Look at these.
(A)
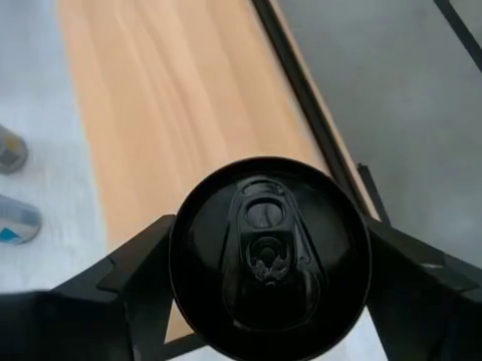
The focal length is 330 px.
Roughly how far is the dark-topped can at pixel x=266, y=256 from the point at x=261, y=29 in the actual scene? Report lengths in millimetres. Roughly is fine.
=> 312 millimetres
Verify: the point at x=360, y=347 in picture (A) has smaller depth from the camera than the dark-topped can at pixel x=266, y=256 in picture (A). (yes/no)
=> No
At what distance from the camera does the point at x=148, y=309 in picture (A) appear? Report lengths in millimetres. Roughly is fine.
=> 73 millimetres
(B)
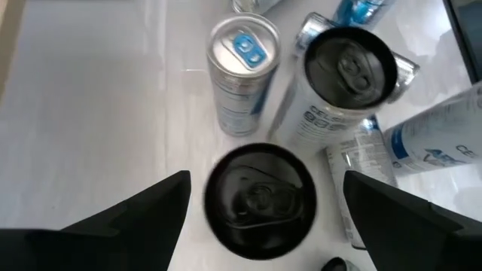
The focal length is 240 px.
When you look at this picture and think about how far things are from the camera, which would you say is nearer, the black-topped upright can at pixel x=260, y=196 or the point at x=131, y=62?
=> The black-topped upright can at pixel x=260, y=196
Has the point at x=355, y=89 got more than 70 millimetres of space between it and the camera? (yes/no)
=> Yes
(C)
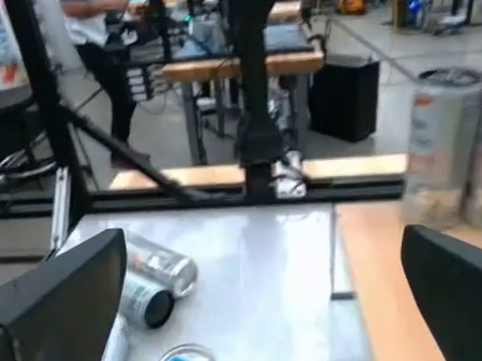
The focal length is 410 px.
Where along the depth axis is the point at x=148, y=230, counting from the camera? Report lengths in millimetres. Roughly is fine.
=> 747 millimetres
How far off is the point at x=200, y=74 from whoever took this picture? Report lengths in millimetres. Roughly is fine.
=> 1995 millimetres
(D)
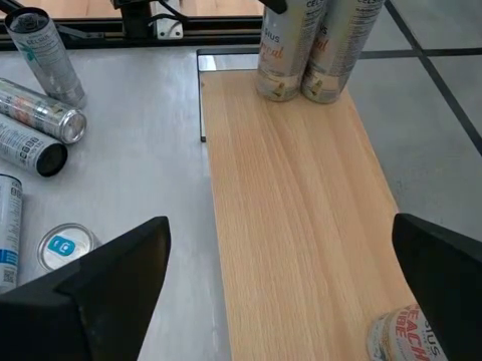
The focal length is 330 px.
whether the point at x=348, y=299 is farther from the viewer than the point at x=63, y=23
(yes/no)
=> No
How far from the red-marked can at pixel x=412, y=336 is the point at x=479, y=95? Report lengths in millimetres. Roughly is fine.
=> 2154 millimetres
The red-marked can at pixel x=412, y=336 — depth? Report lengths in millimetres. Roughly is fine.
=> 212 millimetres
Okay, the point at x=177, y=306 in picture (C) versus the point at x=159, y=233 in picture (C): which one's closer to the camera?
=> The point at x=177, y=306 in picture (C)
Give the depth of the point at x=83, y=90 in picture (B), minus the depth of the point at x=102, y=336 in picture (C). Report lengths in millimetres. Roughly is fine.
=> 208 millimetres
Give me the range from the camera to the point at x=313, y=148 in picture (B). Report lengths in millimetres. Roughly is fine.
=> 203 millimetres
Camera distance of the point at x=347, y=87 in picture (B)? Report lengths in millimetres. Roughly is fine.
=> 136 millimetres
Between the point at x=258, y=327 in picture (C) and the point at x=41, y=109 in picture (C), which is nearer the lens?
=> The point at x=258, y=327 in picture (C)
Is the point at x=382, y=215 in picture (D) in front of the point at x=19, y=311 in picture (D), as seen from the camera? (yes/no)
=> No
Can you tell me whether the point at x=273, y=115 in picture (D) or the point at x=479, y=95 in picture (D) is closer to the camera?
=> The point at x=273, y=115 in picture (D)
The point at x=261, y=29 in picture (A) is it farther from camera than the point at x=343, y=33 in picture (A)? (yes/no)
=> No
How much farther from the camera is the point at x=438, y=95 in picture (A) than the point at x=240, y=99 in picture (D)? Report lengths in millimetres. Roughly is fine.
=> 1024 millimetres
